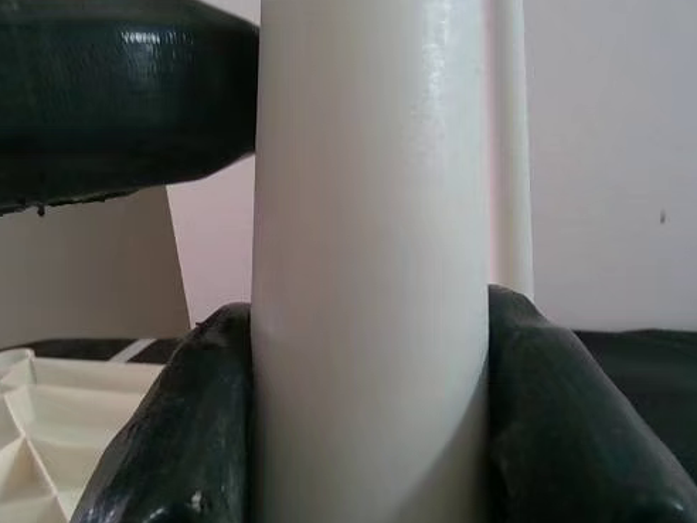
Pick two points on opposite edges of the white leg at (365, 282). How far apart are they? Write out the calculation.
True size ≈ 2.9 cm
Endpoints: (254, 282), (486, 282)
Size in pixels = 486 - 254 = 232 px
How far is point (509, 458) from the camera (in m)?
0.064
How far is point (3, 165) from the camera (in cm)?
6.4
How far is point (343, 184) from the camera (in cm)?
6.6
